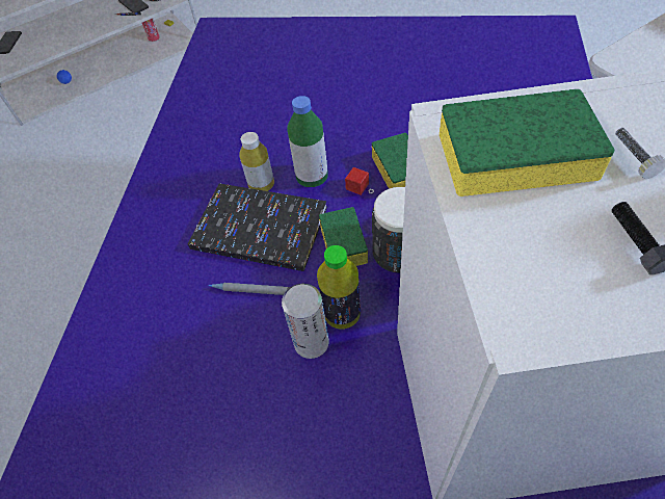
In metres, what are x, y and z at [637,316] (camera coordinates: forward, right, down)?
(0.345, 0.195, 0.043)

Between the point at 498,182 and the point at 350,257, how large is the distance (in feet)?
1.588

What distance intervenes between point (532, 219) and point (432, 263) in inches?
3.91

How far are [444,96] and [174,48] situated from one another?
1665mm

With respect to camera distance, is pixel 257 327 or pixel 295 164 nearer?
pixel 257 327

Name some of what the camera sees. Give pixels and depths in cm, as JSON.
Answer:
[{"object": "marker", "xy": [251, 288], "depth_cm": 87.2}, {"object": "sponge", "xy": [523, 142], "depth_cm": 39.7}, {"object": "can", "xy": [306, 320], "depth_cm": 70.8}, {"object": "bottle", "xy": [256, 162], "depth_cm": 94.4}]

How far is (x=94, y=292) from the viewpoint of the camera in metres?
0.905

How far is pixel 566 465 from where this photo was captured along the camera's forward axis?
56.3cm

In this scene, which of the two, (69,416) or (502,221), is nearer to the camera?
(502,221)

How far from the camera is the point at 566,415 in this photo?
0.416 meters

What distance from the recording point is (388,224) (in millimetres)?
791

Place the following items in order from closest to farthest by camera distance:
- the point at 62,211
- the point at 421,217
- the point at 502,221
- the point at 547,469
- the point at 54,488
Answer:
the point at 502,221, the point at 421,217, the point at 547,469, the point at 54,488, the point at 62,211

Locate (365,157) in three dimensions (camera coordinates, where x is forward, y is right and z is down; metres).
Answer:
(1.042, 0.063, -0.177)

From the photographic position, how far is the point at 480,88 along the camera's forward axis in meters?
1.134

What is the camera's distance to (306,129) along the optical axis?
90.2cm

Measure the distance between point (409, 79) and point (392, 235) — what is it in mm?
510

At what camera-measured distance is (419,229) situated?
0.509 m

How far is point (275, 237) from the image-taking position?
3.035ft
